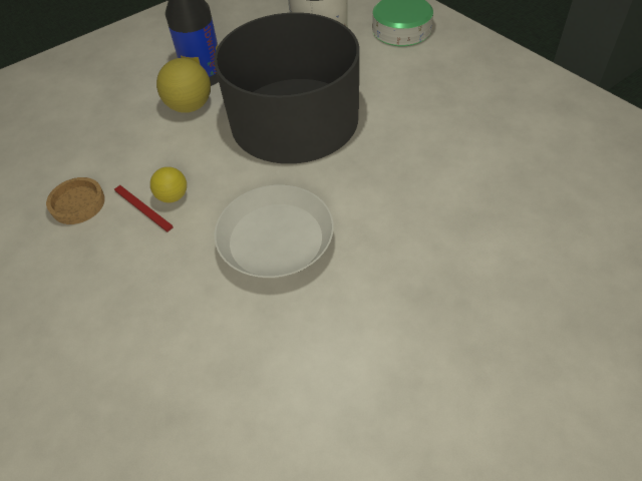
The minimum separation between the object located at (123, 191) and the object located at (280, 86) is 13.2 centimetres.
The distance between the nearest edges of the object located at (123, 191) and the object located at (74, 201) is 1.2 centimetres.
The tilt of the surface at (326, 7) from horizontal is 90 deg.
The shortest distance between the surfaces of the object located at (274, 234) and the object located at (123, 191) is 5.6 centimetres.
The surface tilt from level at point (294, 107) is 89 deg.
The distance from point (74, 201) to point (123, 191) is 5.6 centimetres.
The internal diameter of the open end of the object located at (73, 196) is 5.1 centimetres.
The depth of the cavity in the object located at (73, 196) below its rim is 1.0 centimetres.
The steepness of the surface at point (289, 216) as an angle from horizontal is 0 deg.
